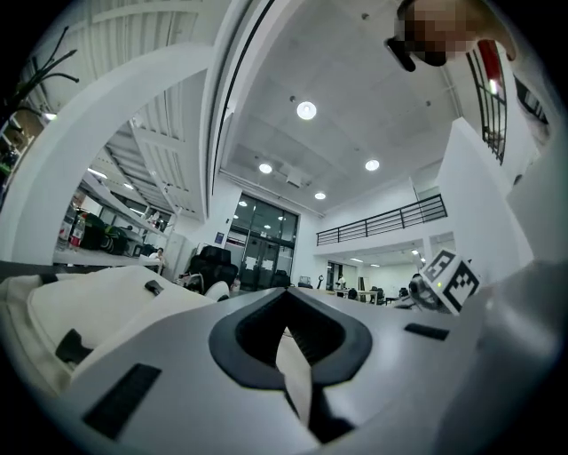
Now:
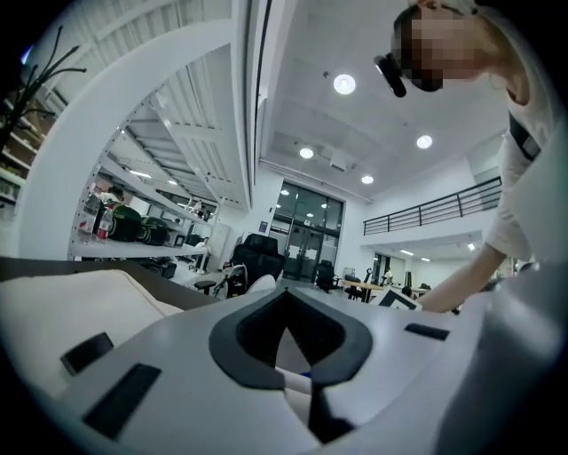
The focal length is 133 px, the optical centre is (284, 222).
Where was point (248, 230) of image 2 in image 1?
[204, 241]
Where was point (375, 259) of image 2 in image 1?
[329, 267]
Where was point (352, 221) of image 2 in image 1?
[306, 233]
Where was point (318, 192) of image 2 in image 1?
[274, 205]
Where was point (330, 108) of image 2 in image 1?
[291, 129]
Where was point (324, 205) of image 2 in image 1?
[280, 218]
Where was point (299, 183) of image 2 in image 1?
[257, 196]
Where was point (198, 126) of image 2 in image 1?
[163, 134]
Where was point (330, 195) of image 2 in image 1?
[286, 209]
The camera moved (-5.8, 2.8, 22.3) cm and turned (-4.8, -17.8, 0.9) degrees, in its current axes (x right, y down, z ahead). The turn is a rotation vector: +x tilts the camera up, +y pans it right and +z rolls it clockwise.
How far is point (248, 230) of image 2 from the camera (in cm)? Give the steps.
Same point in image 1: (204, 241)
Lens distortion: too large to triangulate
Depth by eye ≈ 540.0 cm
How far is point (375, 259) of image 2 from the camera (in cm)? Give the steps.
Same point in image 1: (329, 267)
Lens distortion: too large to triangulate
Depth by eye ≈ 581.7 cm
